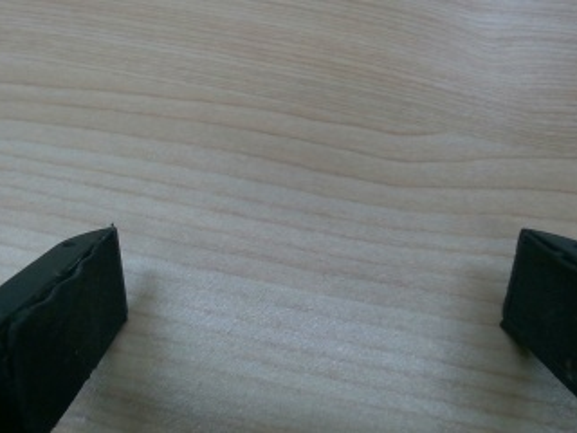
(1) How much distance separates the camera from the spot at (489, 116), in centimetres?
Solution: 12.6 centimetres
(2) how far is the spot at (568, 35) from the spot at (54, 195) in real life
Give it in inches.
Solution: 7.2 inches
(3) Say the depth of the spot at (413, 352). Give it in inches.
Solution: 3.7 inches
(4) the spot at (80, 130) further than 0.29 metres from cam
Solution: No
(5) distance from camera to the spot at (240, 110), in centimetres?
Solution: 12.5 centimetres
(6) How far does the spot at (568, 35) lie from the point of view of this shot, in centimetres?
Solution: 14.4 centimetres
